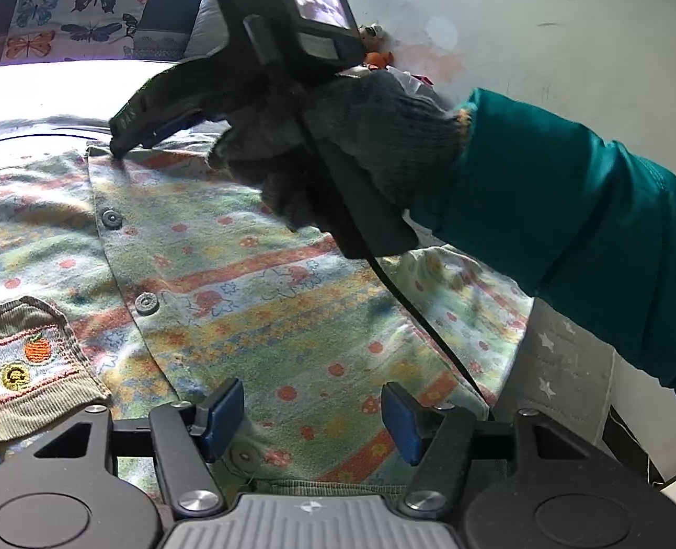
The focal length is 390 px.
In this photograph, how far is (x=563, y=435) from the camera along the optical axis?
0.08 meters

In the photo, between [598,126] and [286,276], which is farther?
[598,126]

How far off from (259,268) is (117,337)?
97mm

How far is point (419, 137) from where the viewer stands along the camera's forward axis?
173mm

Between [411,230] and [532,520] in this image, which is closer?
[532,520]

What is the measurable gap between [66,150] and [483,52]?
1815mm

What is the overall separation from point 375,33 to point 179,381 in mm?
2133

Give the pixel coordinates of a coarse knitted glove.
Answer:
(363, 148)

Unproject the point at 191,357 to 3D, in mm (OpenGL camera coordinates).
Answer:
(-66, -37, -164)

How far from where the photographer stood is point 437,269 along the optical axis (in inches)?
12.85

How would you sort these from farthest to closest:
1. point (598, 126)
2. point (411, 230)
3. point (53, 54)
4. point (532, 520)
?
point (598, 126), point (53, 54), point (411, 230), point (532, 520)

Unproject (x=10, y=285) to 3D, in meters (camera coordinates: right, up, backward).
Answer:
(-0.165, -0.003, -0.145)

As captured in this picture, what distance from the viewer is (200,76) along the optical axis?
0.523 ft

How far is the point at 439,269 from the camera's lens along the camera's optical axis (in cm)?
32.7

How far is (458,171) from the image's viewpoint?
0.569 feet

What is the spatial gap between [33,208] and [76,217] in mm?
32

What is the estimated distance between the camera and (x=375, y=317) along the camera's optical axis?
0.24 metres

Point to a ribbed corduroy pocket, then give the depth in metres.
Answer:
(5, 377), 0.113 metres

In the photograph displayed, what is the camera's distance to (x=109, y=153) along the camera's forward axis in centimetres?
25.1
